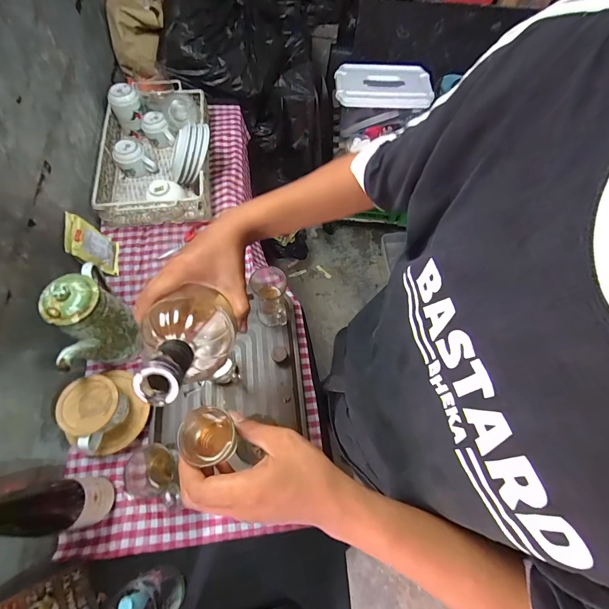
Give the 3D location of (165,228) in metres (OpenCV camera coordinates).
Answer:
(-0.339, -0.186, 0.815)

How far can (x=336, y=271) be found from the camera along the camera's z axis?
1.647 meters

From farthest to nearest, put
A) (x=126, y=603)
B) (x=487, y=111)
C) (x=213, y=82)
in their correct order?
(x=213, y=82) → (x=126, y=603) → (x=487, y=111)

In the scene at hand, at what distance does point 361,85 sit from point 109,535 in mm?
1580

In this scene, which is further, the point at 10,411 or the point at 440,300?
the point at 10,411

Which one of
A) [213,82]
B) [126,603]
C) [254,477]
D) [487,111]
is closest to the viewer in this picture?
[487,111]

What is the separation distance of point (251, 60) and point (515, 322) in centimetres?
119.9

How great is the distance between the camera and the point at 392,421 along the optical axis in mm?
345

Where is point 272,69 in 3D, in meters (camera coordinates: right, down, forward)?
(-0.109, -0.789, 1.126)

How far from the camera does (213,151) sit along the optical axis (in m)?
0.930

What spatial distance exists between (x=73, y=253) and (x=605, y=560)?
84.7cm

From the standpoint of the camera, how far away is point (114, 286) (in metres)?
0.762

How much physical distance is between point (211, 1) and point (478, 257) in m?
1.222

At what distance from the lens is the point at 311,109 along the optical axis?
111.5cm

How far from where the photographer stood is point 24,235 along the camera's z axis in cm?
56.4

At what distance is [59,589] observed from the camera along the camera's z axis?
1.652ft

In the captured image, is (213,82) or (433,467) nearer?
(433,467)

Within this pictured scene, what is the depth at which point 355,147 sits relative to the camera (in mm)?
1272

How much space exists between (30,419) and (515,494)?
2.160 ft

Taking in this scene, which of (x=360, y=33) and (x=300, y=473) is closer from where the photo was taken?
(x=300, y=473)

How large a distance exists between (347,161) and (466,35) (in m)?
1.425

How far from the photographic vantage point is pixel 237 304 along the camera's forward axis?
36.7 centimetres

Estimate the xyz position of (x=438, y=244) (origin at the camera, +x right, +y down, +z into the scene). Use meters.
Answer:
(0.112, -0.051, 0.282)
